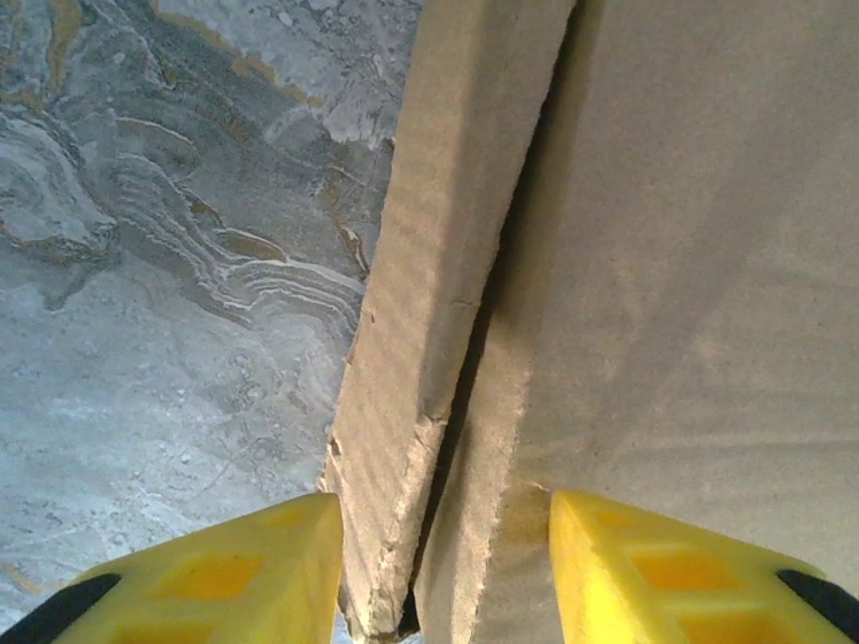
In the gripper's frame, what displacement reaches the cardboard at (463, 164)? Right by 0.3 centimetres, up by 5.7 centimetres, forward by 2.6 centimetres
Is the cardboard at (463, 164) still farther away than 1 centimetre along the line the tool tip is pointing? Yes
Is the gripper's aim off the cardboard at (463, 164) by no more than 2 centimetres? No
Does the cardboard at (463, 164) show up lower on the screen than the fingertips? No
